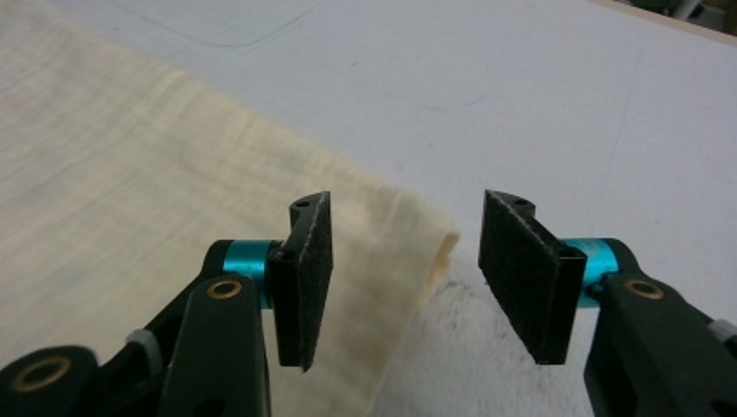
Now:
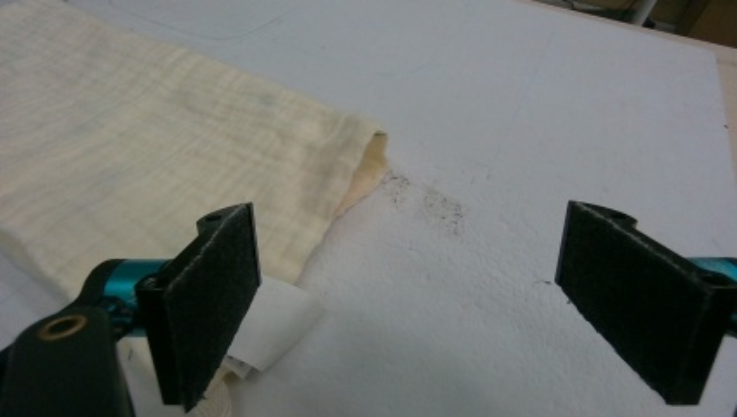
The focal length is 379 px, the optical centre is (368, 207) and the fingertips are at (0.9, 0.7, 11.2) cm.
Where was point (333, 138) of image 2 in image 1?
[385, 234]
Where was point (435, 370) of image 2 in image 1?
out of view
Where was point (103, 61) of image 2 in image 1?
[76, 86]
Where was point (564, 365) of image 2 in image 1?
out of view
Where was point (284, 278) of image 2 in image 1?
out of view
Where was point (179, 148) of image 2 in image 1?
[170, 232]
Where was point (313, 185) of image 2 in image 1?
[360, 309]
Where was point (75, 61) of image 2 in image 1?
[41, 84]
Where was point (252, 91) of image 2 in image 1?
[273, 148]
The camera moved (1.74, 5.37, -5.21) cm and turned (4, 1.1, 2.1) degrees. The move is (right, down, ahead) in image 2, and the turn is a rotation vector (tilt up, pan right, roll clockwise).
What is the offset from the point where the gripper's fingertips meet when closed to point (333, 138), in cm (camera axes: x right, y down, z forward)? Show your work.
Match in image 1: (385, 234)
Lens distortion: small
Without the rotation = (385, 234) rotated by (-4, -1.1, -2.1) degrees = (379, 260)
Parallax in y = 260 - 138 = 122 px
Pixels from centre = 260 - 207 = 53 px
Depth = (focal length · move down - pixels from centre · move ahead) / parallax = (379 · 5.37 - 53 · (-5.21)) / 122 = (2035.23 - (-276.13)) / 122 = 2311.36 / 122 = 18.9 cm
Right of the camera = (x - centre x) · depth / focal length = (333 - 368) · 18.9 / 379 = -1.7 cm
Down from the camera = (y - centre y) · depth / focal length = (138 - 207) · 18.9 / 379 = -3.4 cm
From the fingertips = (right, down, depth) - fingertips = (-1.7, -3.4, 18.9) - (0.9, 0.7, 11.2) = (-2.6, -4.1, 7.7) cm
Between the fingers? no
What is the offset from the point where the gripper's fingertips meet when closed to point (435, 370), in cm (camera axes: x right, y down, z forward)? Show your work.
Match in image 1: out of view, so can't triangulate
Depth ≈ 13.0 cm
Right of the camera = (x - centre x) · depth / focal length = (435 - 368) · 13.0 / 379 = 2.3 cm
Down from the camera = (y - centre y) · depth / focal length = (370 - 207) · 13.0 / 379 = 5.6 cm
From the fingertips = (right, down, depth) - fingertips = (2.3, 5.6, 13.0) - (0.9, 0.7, 11.2) = (1.4, 4.9, 1.8) cm
Between the fingers? no
